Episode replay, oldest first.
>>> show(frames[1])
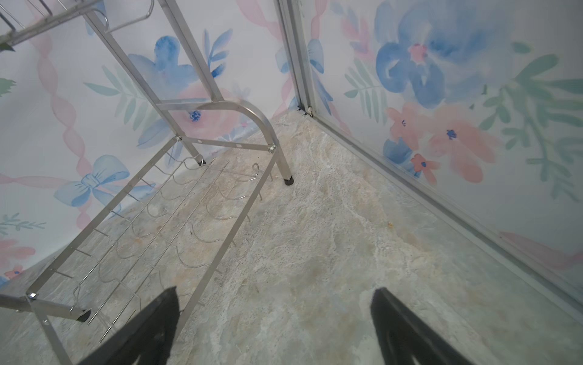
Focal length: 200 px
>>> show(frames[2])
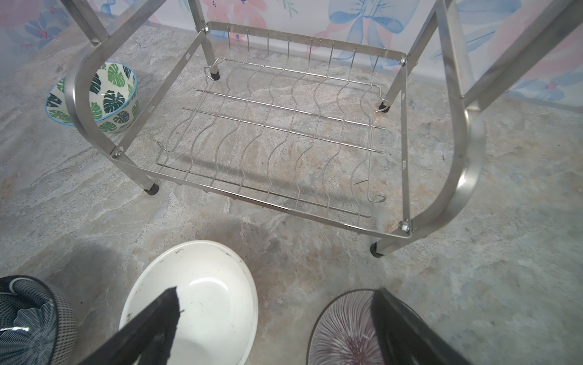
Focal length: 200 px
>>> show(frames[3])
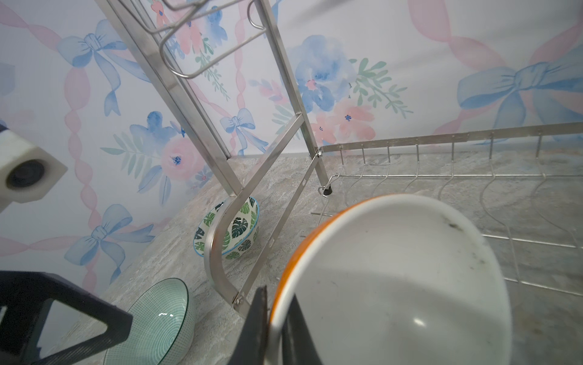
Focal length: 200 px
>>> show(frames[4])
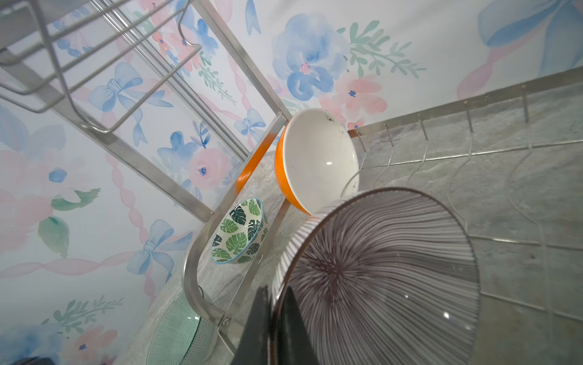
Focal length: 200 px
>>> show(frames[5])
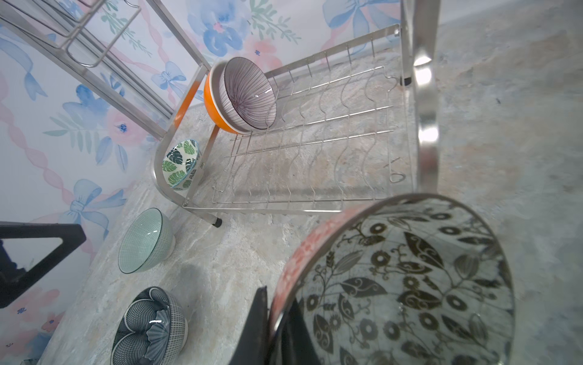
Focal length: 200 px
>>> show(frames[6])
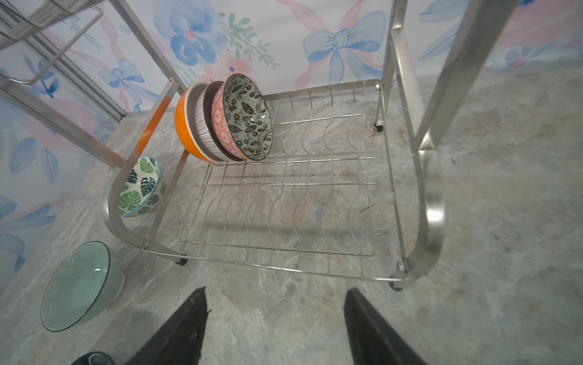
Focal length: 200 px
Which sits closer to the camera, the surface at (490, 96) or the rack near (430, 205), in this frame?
the rack near (430, 205)

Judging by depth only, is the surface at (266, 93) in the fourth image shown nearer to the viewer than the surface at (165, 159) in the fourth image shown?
yep

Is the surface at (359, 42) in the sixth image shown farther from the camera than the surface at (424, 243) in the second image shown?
yep

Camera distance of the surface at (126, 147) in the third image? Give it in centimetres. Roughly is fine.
about 52 centimetres

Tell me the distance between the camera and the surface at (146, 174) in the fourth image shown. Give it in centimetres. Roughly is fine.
about 17 centimetres

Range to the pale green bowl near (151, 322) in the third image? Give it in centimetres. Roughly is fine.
about 29 centimetres

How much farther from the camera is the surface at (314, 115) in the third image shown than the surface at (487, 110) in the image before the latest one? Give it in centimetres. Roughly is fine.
22 centimetres

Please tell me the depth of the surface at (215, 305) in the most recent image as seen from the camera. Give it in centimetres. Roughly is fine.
about 9 centimetres

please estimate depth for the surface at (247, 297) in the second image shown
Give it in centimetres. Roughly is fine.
about 20 centimetres

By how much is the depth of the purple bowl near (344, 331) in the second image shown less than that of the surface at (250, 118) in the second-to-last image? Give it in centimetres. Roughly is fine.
17 centimetres

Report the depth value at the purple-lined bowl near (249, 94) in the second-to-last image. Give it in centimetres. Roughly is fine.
about 38 centimetres

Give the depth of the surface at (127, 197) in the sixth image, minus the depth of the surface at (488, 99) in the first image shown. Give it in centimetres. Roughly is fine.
21 centimetres

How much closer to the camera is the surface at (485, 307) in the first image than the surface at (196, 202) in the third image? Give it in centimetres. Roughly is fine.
36 centimetres

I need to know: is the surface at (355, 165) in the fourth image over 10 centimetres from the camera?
yep

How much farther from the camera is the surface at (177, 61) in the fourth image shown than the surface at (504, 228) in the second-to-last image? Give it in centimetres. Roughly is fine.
37 centimetres

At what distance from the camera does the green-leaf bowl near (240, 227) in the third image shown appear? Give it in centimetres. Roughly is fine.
about 39 centimetres

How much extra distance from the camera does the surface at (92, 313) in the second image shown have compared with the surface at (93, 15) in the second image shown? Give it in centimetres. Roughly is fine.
about 5 centimetres

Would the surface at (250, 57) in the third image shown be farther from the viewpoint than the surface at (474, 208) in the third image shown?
yep

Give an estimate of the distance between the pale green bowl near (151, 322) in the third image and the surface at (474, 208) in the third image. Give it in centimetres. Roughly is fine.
about 45 centimetres

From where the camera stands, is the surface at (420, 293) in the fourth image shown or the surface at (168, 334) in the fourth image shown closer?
the surface at (420, 293) in the fourth image shown

